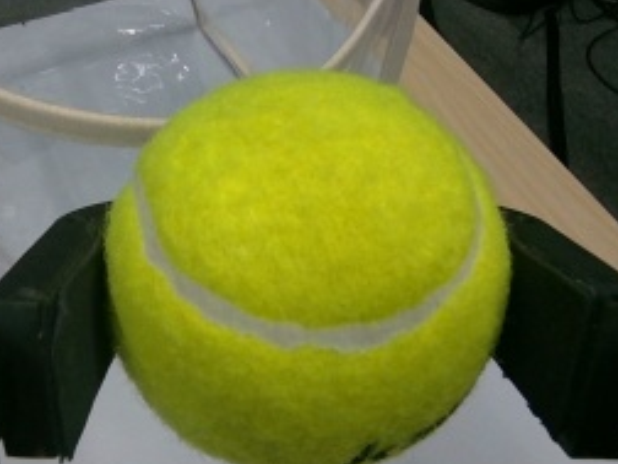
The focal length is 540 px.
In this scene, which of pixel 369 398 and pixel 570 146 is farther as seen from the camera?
pixel 570 146

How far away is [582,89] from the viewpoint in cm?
146.6

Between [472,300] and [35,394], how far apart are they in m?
0.058

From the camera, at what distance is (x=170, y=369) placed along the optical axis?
0.072m

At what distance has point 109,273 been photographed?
3.17 inches

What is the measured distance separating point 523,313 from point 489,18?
165.5 centimetres

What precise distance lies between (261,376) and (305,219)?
0.067ft

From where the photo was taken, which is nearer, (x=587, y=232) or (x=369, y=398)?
(x=369, y=398)

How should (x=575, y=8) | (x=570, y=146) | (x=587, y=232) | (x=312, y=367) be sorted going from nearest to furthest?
(x=312, y=367)
(x=587, y=232)
(x=570, y=146)
(x=575, y=8)

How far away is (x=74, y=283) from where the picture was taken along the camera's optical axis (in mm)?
70

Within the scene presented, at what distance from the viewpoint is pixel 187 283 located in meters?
0.069

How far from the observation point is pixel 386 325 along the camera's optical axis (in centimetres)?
6.9

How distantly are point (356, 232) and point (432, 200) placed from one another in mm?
13

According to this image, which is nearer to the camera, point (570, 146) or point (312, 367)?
point (312, 367)

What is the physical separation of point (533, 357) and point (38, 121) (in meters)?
0.114

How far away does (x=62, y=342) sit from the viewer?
67mm

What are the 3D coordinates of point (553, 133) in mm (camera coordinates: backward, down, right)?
(-1371, -243, 596)

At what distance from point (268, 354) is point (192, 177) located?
2.6 centimetres

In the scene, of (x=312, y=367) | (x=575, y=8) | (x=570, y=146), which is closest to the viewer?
(x=312, y=367)

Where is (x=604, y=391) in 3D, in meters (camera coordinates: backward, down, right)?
(-0.076, 0.021, 0.039)

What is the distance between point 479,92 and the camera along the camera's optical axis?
480mm

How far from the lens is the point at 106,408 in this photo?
0.935 feet

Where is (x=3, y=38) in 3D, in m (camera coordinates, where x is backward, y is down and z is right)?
(-0.385, -0.151, -0.238)
